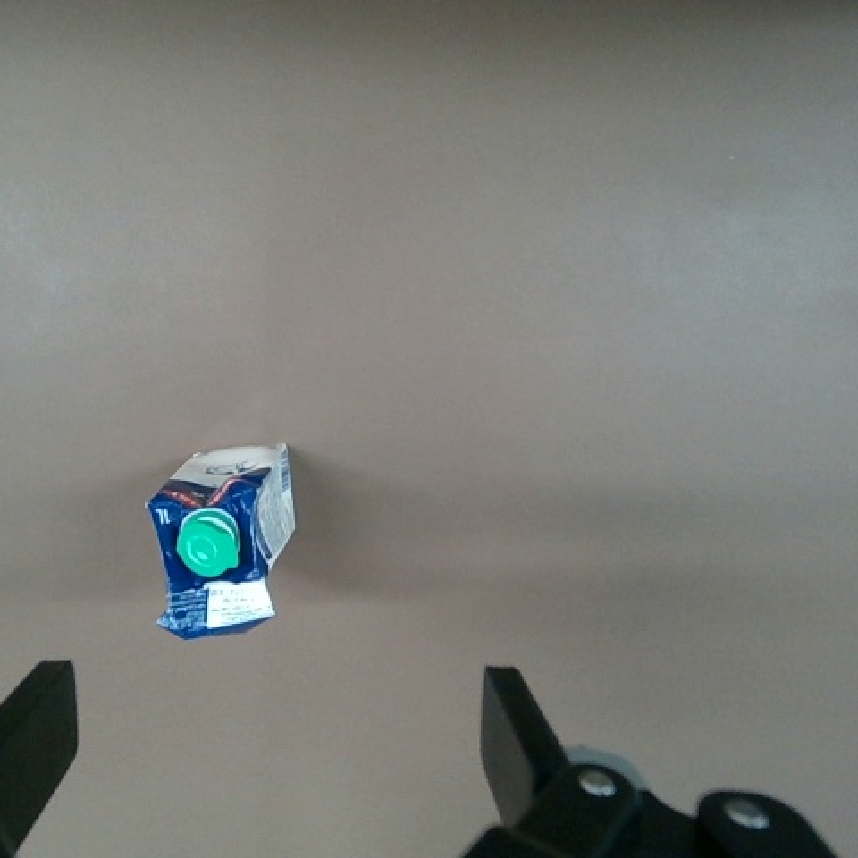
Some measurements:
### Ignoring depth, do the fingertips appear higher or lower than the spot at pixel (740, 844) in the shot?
higher

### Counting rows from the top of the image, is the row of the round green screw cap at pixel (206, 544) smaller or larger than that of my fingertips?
smaller

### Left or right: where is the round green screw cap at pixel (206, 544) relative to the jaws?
left

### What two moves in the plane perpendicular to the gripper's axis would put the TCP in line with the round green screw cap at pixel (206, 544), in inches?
2.1 to the left / 0.9 down

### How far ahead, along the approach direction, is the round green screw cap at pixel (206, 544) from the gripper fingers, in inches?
8.0

